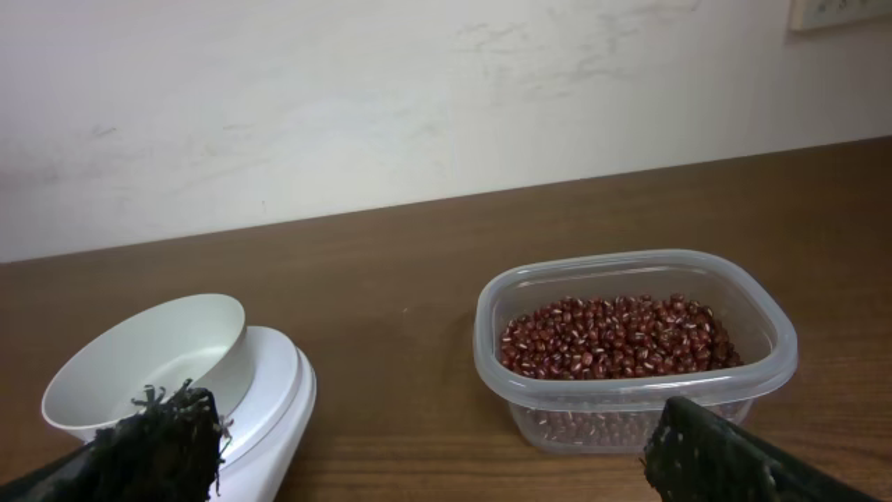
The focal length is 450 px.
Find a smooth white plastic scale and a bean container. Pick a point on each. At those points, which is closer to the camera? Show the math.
Smooth white plastic scale: at (271, 416), depth ≈ 28.5 cm
Bean container: at (580, 416), depth ≈ 23.0 cm
Comparison: 23.0 < 28.5
Answer: bean container
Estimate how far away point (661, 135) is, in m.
0.565
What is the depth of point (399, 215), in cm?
60.9
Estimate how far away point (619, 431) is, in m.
0.237
